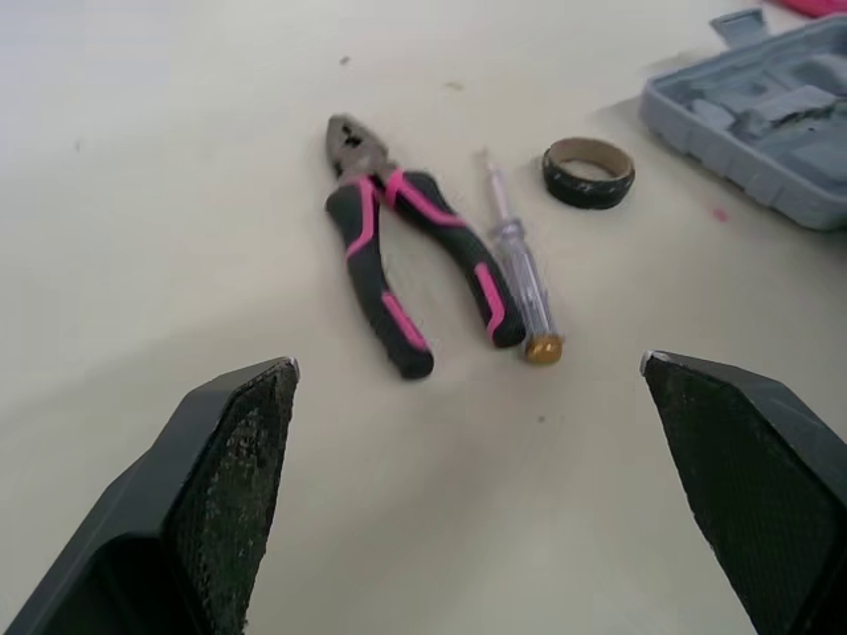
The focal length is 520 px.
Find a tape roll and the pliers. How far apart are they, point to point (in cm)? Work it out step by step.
Tape roll: at (586, 192), depth ~ 22.7 cm
Pliers: at (368, 177), depth ~ 21.9 cm
Gap across the image ~ 9.4 cm
Depth gap = 22.7 - 21.9 = 0.8 cm
Distance = sqrt(gap across the image**2 + depth gap**2) = sqrt(9.4**2 + 0.8**2) = 9.4 cm
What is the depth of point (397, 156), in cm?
25.1
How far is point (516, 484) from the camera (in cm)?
15.0
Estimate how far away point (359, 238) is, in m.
0.196
